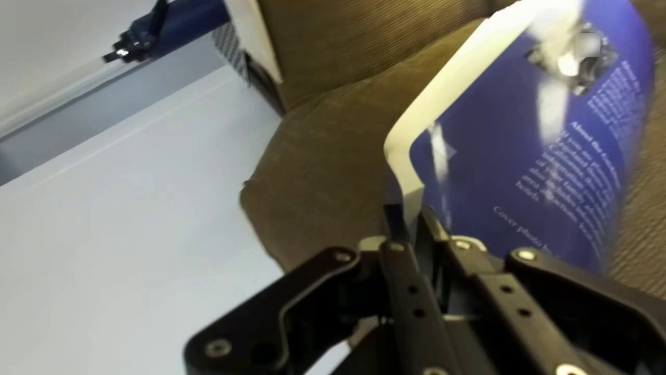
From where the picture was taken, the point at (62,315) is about 1.299 metres away.
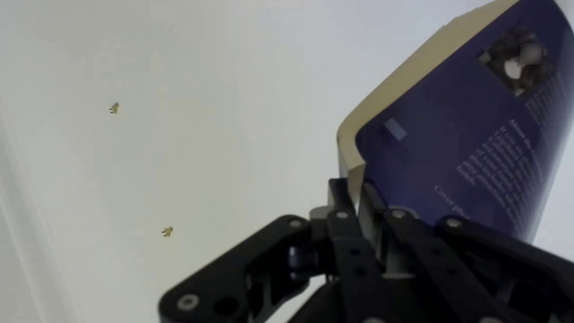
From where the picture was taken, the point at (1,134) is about 1.240 metres away.
